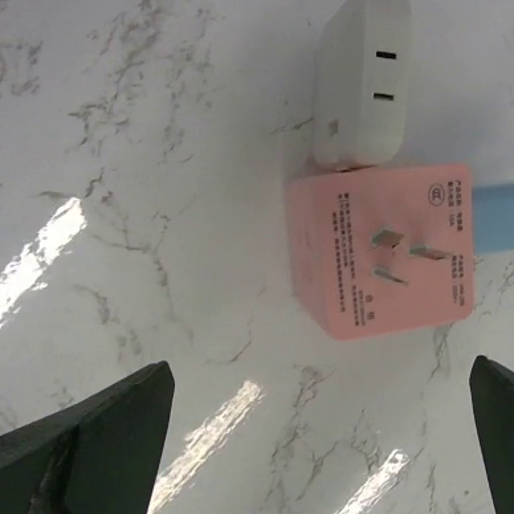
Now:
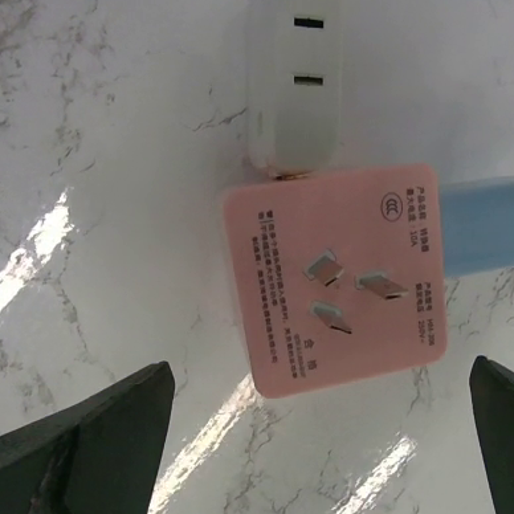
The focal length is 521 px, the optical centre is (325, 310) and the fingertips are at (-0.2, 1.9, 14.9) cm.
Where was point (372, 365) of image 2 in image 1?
[416, 318]
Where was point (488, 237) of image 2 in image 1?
[506, 223]
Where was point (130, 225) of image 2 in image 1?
[215, 208]
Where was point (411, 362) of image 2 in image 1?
[446, 318]
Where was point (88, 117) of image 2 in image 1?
[189, 119]
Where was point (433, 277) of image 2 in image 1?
[465, 251]
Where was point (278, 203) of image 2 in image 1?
[353, 187]
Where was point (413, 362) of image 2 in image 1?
[448, 318]
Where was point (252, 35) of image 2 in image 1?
[325, 60]
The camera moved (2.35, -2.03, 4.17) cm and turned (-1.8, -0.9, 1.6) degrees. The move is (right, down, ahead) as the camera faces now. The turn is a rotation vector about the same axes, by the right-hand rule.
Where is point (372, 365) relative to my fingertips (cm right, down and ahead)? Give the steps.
Same point in image 1: (416, 318)
Lens distortion: small
Without the rotation = (416, 318) rotated by (1.8, 0.9, -1.6) degrees = (424, 299)
Parallax in y = 299 − 365 = -66 px
Pixels from centre = 299 − 310 = -11 px
Depth = (focal length × move down − pixels from centre × move ahead) / parallax = (521 × (-2.03) − (-11) × 4.17) / (-66) = (-1057.63 − (-45.87)) / (-66) = -1011.76 / (-66) = 15.3 cm
Right of the camera = (x − centre x) × depth / focal length = (372 − 325) × 15.3 / 521 = 1.4 cm
Down from the camera = (y − centre y) × depth / focal length = (365 − 310) × 15.3 / 521 = 1.6 cm
From the fingertips = (right, down, depth) − fingertips = (1.4, 1.6, 15.3) − (-0.2, 1.9, 14.9) = (1.6, -0.3, 0.4) cm
Between the fingers? yes
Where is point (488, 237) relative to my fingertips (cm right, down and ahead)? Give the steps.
Same point in image 1: (506, 223)
Lens distortion: small
Without the rotation = (506, 223) rotated by (1.8, 0.9, -1.6) degrees = (514, 200)
Parallax in y = 200 − 237 = -37 px
Pixels from centre = 200 − 310 = -110 px
Depth = (focal length × move down − pixels from centre × move ahead) / parallax = (521 × (-2.03) − (-110) × 4.17) / (-37) = (-1057.63 − (-458.7)) / (-37) = -598.93 / (-37) = 16.2 cm
Right of the camera = (x − centre x) × depth / focal length = (488 − 325) × 16.2 / 521 = 5.1 cm
Down from the camera = (y − centre y) × depth / focal length = (237 − 310) × 16.2 / 521 = -2.3 cm
From the fingertips = (right, down, depth) − fingertips = (5.1, -2.3, 16.2) − (-0.2, 1.9, 14.9) = (5.3, -4.2, 1.3) cm
Between the fingers? no
